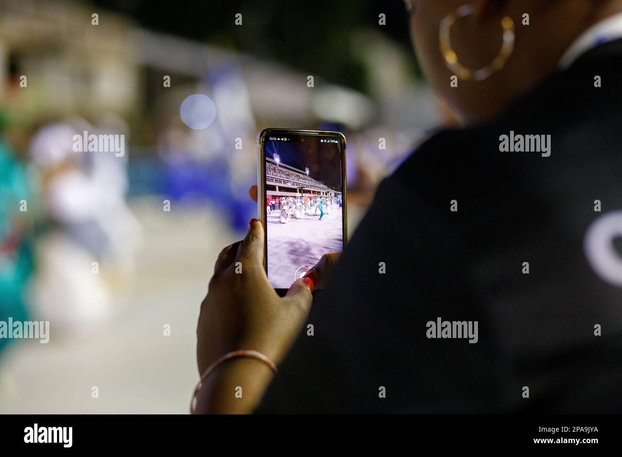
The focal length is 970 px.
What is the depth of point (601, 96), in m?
0.63
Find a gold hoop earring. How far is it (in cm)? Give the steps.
Location: (454, 57)
Endpoints: (438, 35), (509, 57)
Apparent size = sqrt((509 - 438)**2 + (57 - 35)**2) = 74 px
True size ~ 5.3 cm
Depth = focal length * true size / apparent size = 970 * 5.3 / 74 = 69.5 cm
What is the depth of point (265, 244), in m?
0.83
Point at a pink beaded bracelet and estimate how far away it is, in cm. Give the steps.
Location: (223, 359)
Endpoints: (190, 400), (261, 353)
Apparent size = sqrt((261 - 190)**2 + (400 - 353)**2) = 85 px
True size ~ 6.7 cm
Depth = focal length * true size / apparent size = 970 * 6.7 / 85 = 76.5 cm
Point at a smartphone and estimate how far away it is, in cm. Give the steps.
Location: (300, 200)
Endpoints: (284, 294), (305, 130)
Apparent size = sqrt((305 - 284)**2 + (294 - 130)**2) = 165 px
True size ~ 14.4 cm
Depth = focal length * true size / apparent size = 970 * 14.4 / 165 = 84.7 cm
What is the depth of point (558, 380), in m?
0.60
